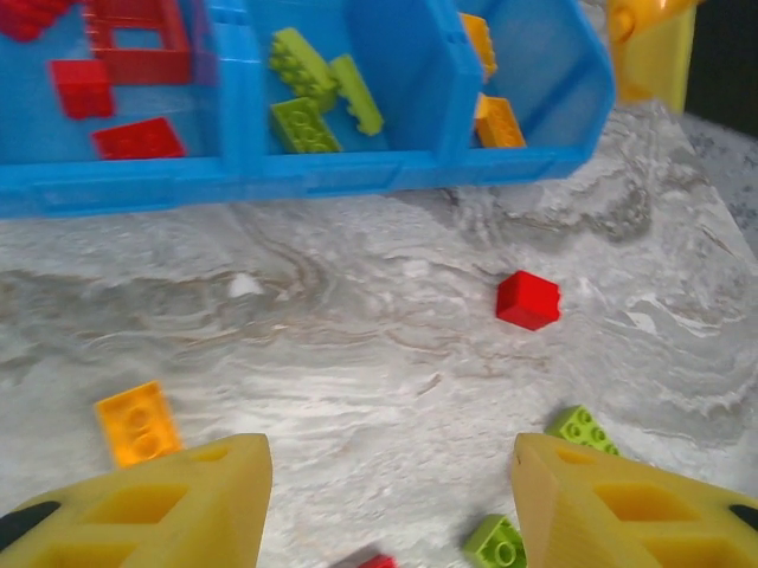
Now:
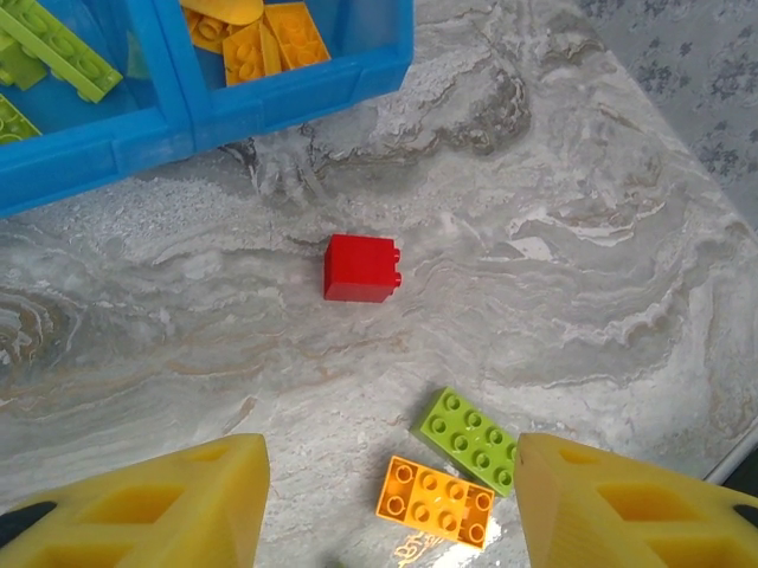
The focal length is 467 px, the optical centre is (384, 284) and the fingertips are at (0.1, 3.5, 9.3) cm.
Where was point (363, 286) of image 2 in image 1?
[532, 314]
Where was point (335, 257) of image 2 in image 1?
[520, 286]
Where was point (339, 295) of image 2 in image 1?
[509, 316]
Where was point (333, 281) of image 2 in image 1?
[514, 304]
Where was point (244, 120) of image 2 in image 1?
[474, 173]
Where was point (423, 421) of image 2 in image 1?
[561, 426]
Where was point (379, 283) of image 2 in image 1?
[544, 315]
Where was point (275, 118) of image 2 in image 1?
[489, 177]
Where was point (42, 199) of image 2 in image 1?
[330, 193]
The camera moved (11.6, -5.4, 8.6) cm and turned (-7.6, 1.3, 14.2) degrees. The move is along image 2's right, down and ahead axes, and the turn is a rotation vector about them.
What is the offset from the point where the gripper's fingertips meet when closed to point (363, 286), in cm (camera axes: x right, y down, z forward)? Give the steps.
Same point in image 1: (532, 314)
Lens distortion: small
Corrected for the turn = (532, 314) rotated by (7.6, -1.3, -14.2) degrees = (516, 217)
Disparity in x = 516 - 363 = 153 px
Pixels from centre = 516 - 384 = 132 px
Depth = (focal length * move right - pixels from centre * move ahead) / disparity = (467 * 11.6 - 132 * 8.6) / 153 = (5417.2 - 1135.2) / 153 = 4282 / 153 = 28.0 cm
Right of the camera = (x - centre x) * depth / focal length = (363 - 384) * 28.0 / 467 = -1.3 cm
Down from the camera = (y - centre y) * depth / focal length = (286 - 284) * 28.0 / 467 = 0.1 cm
Offset = (right, down, depth) - fingertips = (-1.3, 0.1, 28.0) - (0.1, 3.5, 9.3) = (-1.4, -3.4, 18.7) cm
Between the fingers? no
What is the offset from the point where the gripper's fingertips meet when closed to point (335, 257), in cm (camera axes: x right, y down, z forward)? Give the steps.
Same point in image 1: (520, 286)
Lens distortion: small
Corrected for the turn = (520, 286) rotated by (7.6, -1.3, -14.2) degrees = (499, 192)
Disparity in x = 499 - 335 = 164 px
Pixels from centre = 499 - 384 = 115 px
Depth = (focal length * move right - pixels from centre * move ahead) / disparity = (467 * 11.6 - 115 * 8.6) / 164 = (5417.2 - 989) / 164 = 4428.2 / 164 = 27.0 cm
Right of the camera = (x - centre x) * depth / focal length = (335 - 384) * 27.0 / 467 = -2.8 cm
Down from the camera = (y - centre y) * depth / focal length = (257 - 284) * 27.0 / 467 = -1.6 cm
Offset = (right, down, depth) - fingertips = (-2.8, -1.6, 27.0) - (0.1, 3.5, 9.3) = (-2.9, -5.1, 17.7) cm
Between the fingers? no
